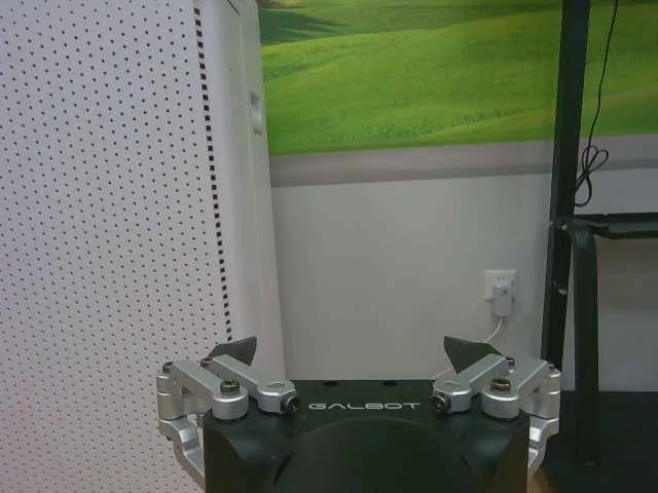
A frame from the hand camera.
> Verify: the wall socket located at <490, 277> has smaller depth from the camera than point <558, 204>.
No.
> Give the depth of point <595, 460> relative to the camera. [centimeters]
Roughly 86 cm from the viewpoint.
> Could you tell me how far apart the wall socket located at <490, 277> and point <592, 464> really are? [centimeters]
My estimate is 48 cm.
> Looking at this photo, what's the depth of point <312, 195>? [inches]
I'd say 44 in.
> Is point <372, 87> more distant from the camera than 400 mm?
Yes.
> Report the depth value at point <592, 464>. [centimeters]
Estimated at 85 cm.
